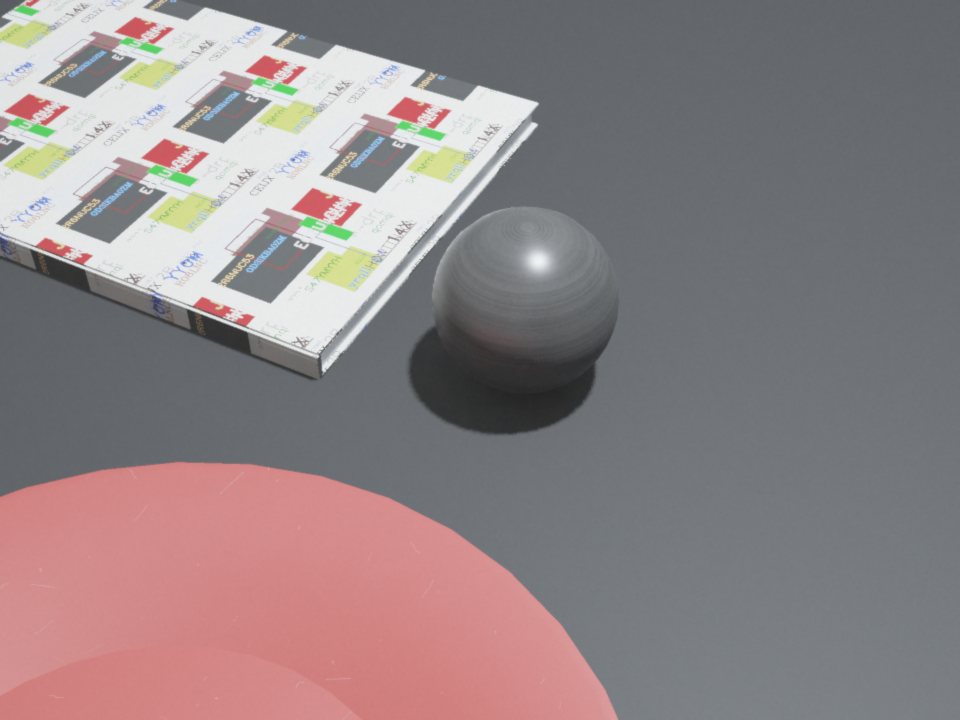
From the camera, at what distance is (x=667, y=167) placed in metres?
0.492

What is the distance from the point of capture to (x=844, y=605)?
1.150 ft

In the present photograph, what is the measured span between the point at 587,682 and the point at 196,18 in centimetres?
35.6

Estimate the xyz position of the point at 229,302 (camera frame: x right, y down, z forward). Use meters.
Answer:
(-0.081, -0.019, 0.422)

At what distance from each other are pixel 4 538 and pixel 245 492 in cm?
6.4

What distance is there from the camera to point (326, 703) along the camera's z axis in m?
0.325

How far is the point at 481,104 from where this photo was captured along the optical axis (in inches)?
19.82

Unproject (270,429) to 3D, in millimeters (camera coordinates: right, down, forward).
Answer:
(-64, 21, 397)

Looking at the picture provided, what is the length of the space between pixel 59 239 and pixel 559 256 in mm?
183

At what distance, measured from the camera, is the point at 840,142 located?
0.503m

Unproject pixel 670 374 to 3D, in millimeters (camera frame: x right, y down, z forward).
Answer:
(60, 5, 413)

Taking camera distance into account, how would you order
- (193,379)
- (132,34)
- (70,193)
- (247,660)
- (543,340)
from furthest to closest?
(132,34) → (70,193) → (193,379) → (543,340) → (247,660)

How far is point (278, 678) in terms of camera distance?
330 millimetres

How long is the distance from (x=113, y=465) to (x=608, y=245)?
185 millimetres

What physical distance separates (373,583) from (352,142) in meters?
0.203

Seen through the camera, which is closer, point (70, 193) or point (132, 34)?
point (70, 193)

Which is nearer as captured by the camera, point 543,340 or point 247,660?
point 247,660

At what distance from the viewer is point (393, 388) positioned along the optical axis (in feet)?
1.343

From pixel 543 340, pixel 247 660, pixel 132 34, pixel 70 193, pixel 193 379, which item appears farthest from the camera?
pixel 132 34

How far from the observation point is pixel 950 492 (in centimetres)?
37.8

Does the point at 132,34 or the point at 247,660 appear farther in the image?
the point at 132,34

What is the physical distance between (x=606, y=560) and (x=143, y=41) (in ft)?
1.018

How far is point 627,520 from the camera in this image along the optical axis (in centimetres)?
37.1
